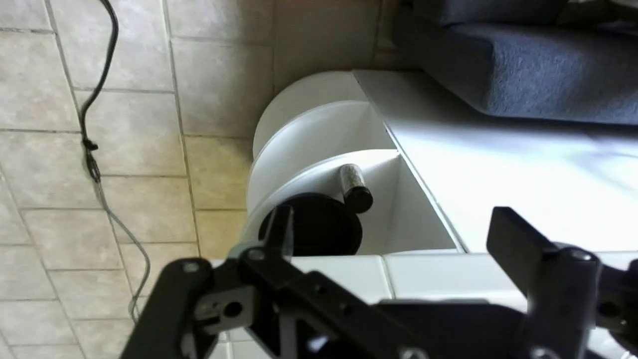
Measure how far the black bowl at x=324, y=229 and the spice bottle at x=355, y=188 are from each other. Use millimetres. About 161 mm, straight-line.
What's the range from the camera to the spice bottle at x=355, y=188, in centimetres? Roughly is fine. The camera is 56 cm from the spice bottle at x=355, y=188.
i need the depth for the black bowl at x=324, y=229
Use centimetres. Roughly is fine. Its depth is about 69 cm.
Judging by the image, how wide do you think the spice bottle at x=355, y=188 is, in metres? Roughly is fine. About 0.04 m, judging by the image.
